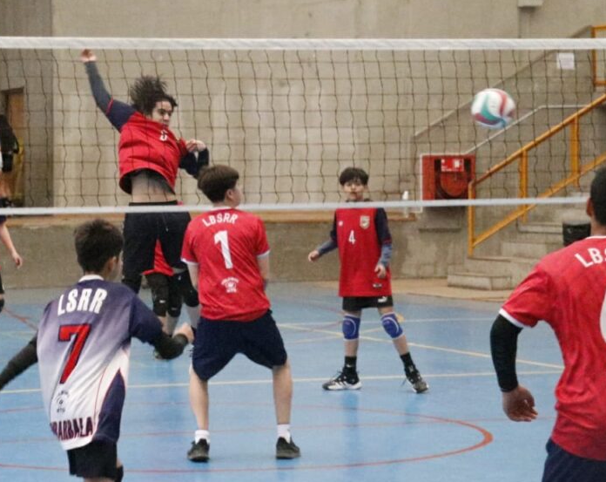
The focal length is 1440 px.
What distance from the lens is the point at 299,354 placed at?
44.4 feet

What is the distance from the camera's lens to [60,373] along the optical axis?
5.29 m

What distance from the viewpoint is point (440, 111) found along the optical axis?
23.2 metres

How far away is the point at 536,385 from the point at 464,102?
12395 millimetres

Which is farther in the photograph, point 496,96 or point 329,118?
point 329,118

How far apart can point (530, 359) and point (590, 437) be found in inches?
347

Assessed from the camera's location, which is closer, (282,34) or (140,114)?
(140,114)

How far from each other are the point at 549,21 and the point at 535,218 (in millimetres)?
3516

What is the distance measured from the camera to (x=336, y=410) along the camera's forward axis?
33.0ft

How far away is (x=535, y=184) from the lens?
22489 millimetres

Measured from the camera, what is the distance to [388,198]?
75.5ft

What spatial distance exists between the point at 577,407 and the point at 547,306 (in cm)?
32

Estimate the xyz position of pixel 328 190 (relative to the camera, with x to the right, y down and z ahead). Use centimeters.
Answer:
(40, -79, 2271)

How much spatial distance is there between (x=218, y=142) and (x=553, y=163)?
5.27m

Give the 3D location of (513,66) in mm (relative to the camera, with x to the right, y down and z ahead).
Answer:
(3425, -2837, 23561)

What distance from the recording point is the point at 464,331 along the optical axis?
15.4m

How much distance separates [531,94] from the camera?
76.3 ft

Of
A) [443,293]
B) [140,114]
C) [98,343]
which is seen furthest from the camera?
[443,293]

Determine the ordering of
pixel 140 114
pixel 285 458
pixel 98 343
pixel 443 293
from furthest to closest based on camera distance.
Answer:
pixel 443 293 > pixel 140 114 > pixel 285 458 > pixel 98 343

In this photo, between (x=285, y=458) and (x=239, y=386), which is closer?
(x=285, y=458)

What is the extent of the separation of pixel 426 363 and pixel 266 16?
36.7 feet

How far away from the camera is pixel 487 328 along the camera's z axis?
15684mm

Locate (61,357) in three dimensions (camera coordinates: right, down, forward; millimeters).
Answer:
(-886, 428, 5288)
